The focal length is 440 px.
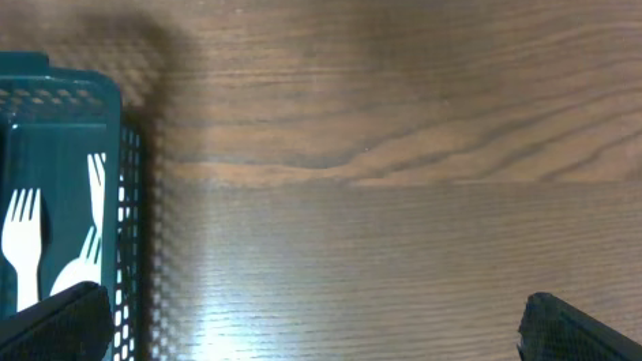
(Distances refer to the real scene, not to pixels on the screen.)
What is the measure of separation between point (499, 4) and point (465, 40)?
40mm

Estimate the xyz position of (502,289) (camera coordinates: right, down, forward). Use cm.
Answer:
(13.2, 7.9, 32.9)

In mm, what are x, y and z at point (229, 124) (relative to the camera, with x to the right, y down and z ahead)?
(-68, -41, 324)

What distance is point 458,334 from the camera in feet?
1.068

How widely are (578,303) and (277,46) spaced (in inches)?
11.53

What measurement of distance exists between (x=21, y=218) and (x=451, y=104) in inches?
12.61

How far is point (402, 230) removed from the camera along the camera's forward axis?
1.073ft

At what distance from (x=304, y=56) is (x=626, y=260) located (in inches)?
11.21

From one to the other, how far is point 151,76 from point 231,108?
2.51 inches

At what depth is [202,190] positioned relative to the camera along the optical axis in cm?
32.1

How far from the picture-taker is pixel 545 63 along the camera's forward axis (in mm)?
338

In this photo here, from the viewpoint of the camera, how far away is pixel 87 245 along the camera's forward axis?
0.309 metres

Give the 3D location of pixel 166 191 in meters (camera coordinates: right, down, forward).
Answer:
(-0.112, 0.008, 0.319)

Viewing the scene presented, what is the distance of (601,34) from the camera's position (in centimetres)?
34.2

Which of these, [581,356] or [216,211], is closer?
[581,356]

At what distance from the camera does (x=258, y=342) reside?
1.043 ft

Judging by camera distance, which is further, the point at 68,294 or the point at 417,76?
the point at 417,76

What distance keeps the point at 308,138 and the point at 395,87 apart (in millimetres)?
76

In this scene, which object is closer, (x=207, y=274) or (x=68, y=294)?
(x=68, y=294)

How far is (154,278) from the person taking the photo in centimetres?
31.6

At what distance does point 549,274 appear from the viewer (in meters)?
0.331
